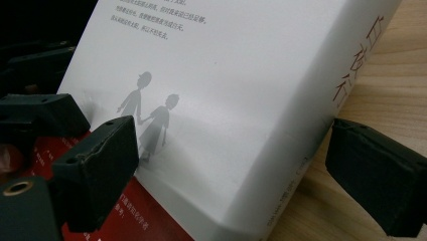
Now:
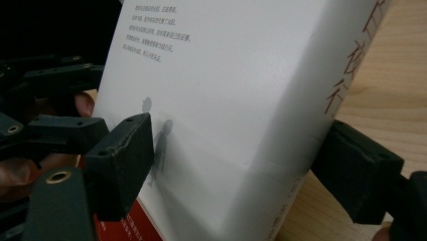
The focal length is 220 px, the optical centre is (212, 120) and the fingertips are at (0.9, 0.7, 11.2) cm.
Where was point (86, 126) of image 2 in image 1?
[50, 102]
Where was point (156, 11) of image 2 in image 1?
out of view
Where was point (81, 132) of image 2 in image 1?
[46, 109]
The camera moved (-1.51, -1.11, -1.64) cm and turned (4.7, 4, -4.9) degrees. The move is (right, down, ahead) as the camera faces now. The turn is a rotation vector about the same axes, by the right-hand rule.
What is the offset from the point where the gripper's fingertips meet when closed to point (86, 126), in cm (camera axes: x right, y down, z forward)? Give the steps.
Match in image 1: (50, 102)
Lens distortion: small
With the camera's turn undone = (50, 102) rotated by (-4.7, -4, 4.9) degrees = (28, 104)
Shift in x = 28 - 86 = -58 px
Pixels from centre = 28 - 212 = -184 px
Depth = (focal length * move right - pixels from centre * move ahead) / shift = (220 * (-1.51) - (-184) * (-1.64)) / (-58) = (-332.2 - 301.76) / (-58) = -633.96 / (-58) = 10.9 cm
Right of the camera = (x - centre x) * depth / focal length = (86 - 212) * 10.9 / 220 = -6.2 cm
Down from the camera = (y - centre y) * depth / focal length = (126 - 120) * 10.9 / 220 = 0.3 cm
Offset = (right, down, depth) - fingertips = (-6.2, 0.3, 10.9) - (0.9, 0.7, 11.2) = (-7.1, -0.4, -0.3) cm
Between the fingers? no
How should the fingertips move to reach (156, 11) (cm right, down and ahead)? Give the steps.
Match in image 1: out of view, so can't triangulate
Depth by eye ≈ 11.4 cm
Right of the camera = (x - centre x) * depth / focal length = (156 - 212) * 11.4 / 220 = -2.9 cm
Down from the camera = (y - centre y) * depth / focal length = (11 - 120) * 11.4 / 220 = -5.6 cm
Offset = (right, down, depth) - fingertips = (-2.9, -5.6, 11.4) - (0.9, 0.7, 11.2) = (-3.8, -6.3, 0.2) cm
Between the fingers? no
